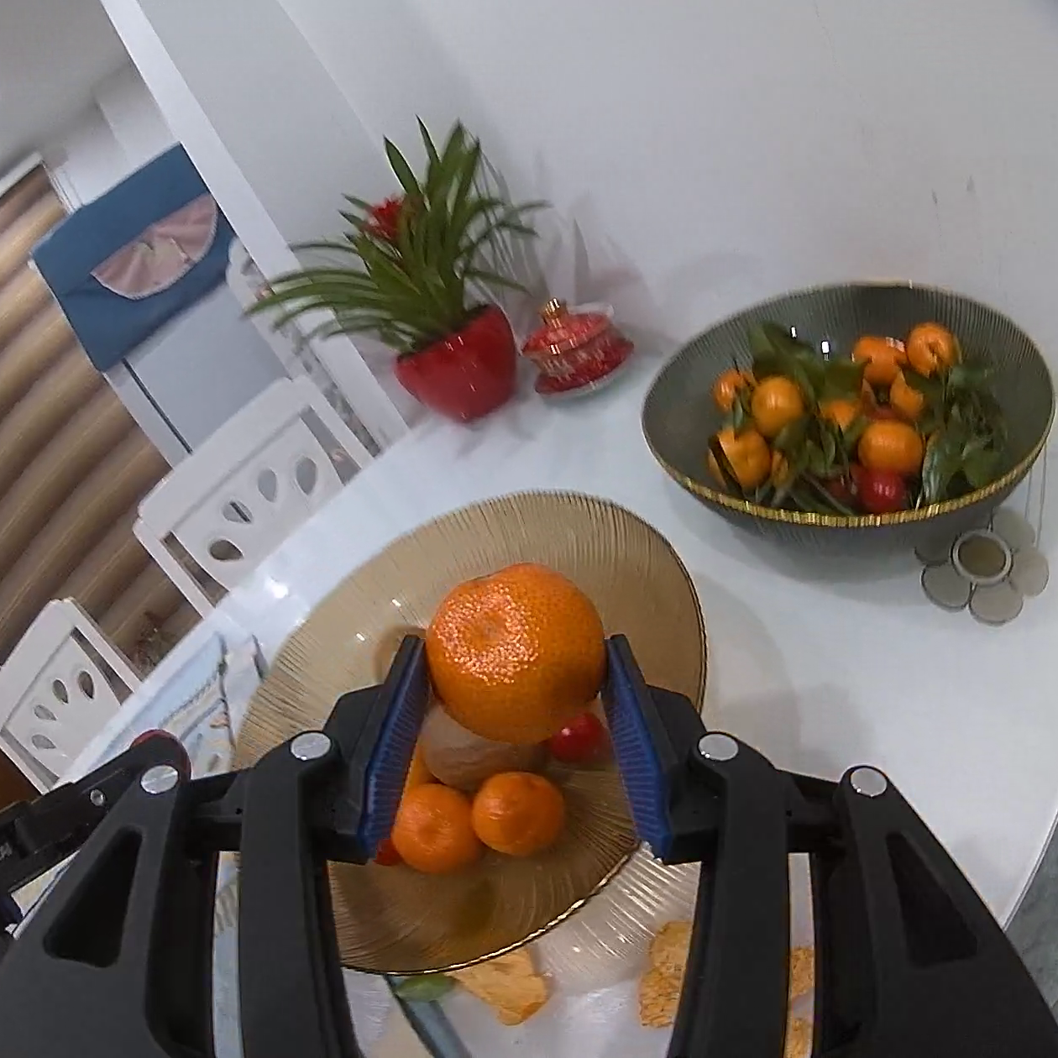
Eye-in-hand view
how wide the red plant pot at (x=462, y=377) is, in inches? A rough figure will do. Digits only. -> 5
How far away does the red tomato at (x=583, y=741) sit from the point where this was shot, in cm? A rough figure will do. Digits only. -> 23
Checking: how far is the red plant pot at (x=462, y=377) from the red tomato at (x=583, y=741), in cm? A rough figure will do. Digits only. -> 47
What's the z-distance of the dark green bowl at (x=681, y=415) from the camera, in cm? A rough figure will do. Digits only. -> 34
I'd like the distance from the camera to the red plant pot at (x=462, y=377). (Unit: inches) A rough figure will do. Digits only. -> 23
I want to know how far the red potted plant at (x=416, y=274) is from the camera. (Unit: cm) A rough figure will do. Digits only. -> 53
